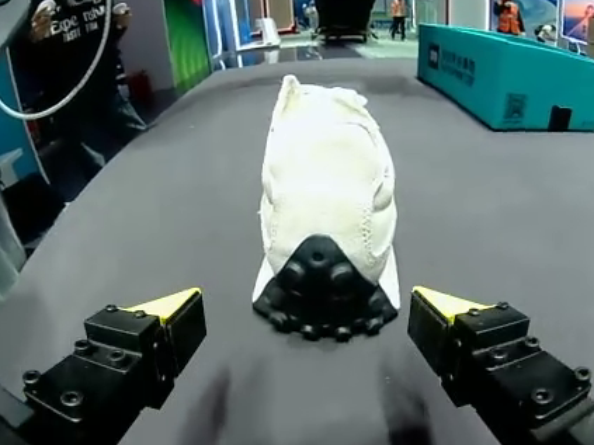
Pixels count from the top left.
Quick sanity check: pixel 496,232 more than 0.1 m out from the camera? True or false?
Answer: True.
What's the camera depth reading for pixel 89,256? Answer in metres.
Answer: The camera is 0.238 m from pixel 89,256.
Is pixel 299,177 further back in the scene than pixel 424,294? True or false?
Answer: True.
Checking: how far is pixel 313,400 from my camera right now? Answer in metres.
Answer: About 0.138 m.
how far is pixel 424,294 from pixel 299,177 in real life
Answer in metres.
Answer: Roughly 0.077 m.
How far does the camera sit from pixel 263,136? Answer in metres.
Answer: About 0.410 m.
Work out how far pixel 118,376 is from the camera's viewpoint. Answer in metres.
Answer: I'd estimate 0.056 m.
